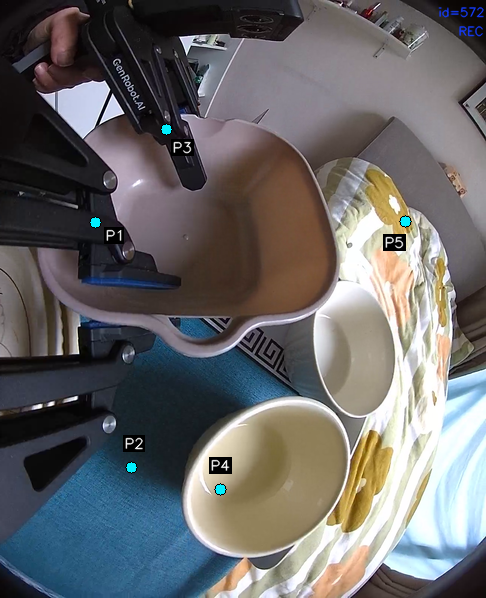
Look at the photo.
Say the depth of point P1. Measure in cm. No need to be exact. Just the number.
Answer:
6
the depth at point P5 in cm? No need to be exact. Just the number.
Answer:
61
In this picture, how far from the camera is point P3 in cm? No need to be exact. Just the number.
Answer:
11
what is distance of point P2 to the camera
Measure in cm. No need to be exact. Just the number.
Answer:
11
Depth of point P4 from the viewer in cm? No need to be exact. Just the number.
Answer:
12
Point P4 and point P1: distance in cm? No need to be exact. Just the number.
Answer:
17
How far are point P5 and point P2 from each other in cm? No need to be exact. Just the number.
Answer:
94
